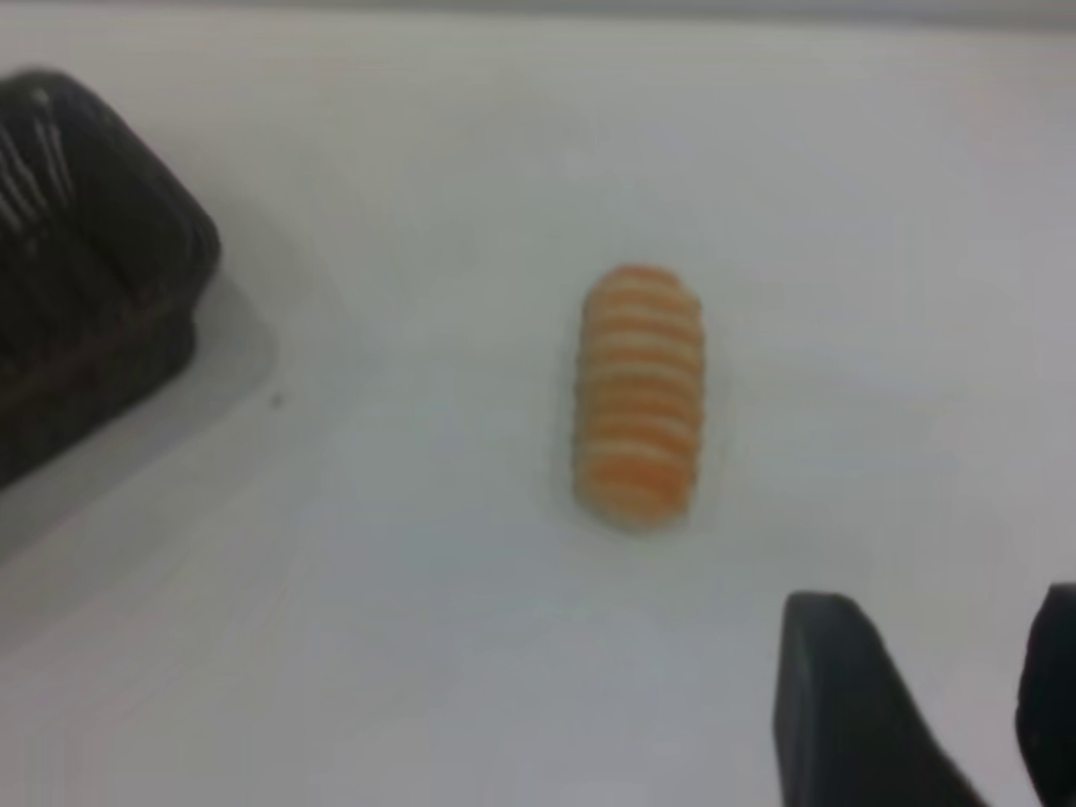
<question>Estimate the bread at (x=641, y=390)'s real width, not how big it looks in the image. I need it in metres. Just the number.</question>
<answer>0.060</answer>
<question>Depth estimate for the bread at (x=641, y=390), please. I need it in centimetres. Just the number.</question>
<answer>47.9</answer>
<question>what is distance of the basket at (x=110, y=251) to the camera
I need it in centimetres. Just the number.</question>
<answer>53.6</answer>
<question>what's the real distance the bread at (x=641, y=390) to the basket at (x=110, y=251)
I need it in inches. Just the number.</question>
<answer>11.3</answer>
